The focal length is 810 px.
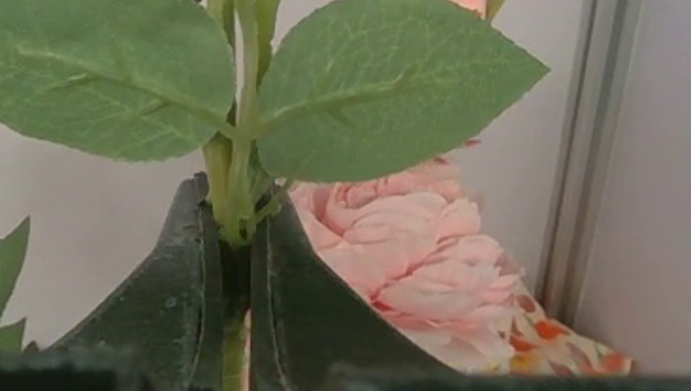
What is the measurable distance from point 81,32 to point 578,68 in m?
0.63

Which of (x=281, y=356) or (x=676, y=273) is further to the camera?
(x=676, y=273)

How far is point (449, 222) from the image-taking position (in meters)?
0.23

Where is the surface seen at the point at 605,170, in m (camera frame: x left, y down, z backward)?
(-0.215, -0.024, -0.713)

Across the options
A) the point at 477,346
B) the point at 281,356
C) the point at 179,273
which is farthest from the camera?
the point at 477,346

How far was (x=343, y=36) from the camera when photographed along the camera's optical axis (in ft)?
0.35

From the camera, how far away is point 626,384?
36 mm

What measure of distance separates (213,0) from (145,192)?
0.57 m

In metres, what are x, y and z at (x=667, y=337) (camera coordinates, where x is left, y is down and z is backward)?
(-0.244, 0.106, -0.670)

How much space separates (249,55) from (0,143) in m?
0.55

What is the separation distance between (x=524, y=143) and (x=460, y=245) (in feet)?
1.67

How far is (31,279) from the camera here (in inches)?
26.58

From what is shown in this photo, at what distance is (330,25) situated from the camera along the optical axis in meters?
0.11

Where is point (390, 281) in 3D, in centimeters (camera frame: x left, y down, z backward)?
(-1.1, 2.2, -22.0)

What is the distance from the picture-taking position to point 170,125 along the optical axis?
0.341 feet

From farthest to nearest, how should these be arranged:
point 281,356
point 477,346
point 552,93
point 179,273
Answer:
point 552,93, point 477,346, point 179,273, point 281,356

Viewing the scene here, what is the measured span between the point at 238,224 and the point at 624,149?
612 millimetres

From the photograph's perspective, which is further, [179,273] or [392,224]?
[392,224]

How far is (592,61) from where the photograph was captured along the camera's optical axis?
66.9 centimetres

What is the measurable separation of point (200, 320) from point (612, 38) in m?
0.62

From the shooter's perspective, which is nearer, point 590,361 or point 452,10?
point 452,10

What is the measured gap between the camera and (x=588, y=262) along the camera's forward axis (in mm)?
771

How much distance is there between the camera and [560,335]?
2.540 ft
